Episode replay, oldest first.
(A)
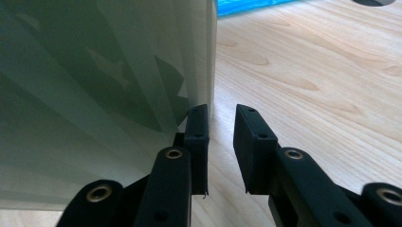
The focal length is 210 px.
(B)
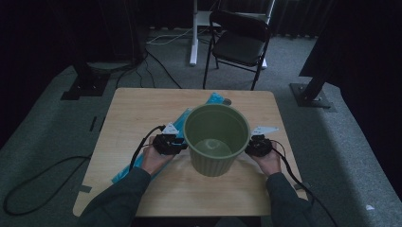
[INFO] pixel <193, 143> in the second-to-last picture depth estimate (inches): 2.9
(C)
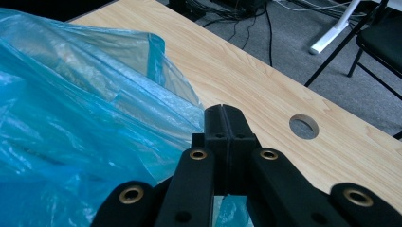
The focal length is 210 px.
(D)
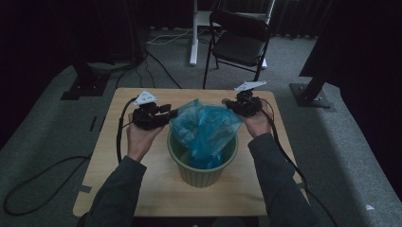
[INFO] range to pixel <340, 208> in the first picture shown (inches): 1.9
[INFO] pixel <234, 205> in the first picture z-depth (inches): 5.3
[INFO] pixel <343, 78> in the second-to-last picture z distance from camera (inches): 49.7
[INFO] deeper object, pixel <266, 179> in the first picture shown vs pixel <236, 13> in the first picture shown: pixel <236, 13> in the first picture shown
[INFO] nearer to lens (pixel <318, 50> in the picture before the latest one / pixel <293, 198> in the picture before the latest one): pixel <293, 198> in the picture before the latest one
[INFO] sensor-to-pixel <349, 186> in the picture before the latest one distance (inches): 2.3
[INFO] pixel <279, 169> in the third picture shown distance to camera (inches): 2.5
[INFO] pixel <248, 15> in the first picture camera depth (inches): 9.7
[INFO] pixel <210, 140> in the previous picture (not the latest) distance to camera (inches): 3.1
